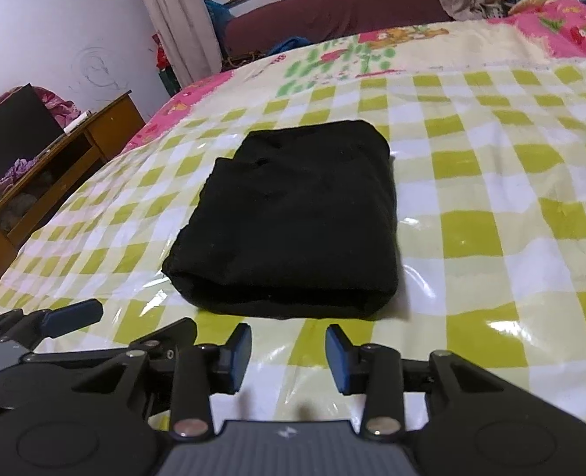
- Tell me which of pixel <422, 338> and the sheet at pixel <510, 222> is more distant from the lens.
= sheet at pixel <510, 222>
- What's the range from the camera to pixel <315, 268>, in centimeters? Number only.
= 24.3
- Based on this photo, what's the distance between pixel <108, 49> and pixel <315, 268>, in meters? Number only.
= 2.670
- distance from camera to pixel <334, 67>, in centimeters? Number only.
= 76.6
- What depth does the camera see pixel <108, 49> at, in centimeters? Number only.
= 193.4
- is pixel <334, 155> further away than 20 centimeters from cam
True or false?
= True.
